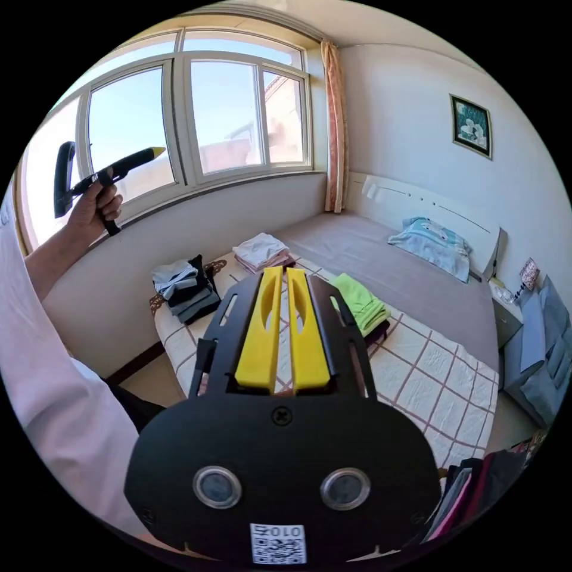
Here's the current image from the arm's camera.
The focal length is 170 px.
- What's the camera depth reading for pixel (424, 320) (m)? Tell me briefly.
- Close to 0.533 m.
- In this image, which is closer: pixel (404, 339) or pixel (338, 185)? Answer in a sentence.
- That's pixel (404, 339).
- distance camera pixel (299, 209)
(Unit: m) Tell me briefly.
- Somewhere near 1.291 m.
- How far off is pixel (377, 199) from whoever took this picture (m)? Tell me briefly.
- Close to 1.248 m.
